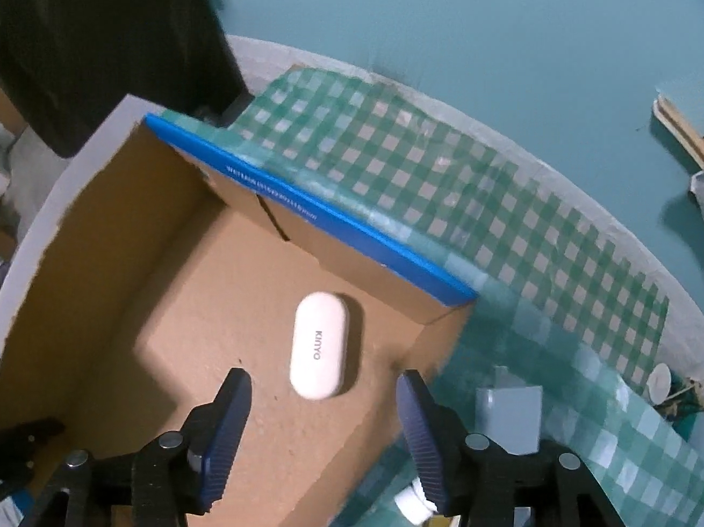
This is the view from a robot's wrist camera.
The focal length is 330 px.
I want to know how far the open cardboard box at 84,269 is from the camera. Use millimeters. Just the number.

195

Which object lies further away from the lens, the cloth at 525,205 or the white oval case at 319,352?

cloth

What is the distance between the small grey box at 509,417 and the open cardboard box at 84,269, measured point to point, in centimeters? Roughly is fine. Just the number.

32

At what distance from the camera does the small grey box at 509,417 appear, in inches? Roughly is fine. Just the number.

7

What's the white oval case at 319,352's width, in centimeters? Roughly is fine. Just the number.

4

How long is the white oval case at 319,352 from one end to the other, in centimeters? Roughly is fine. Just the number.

7

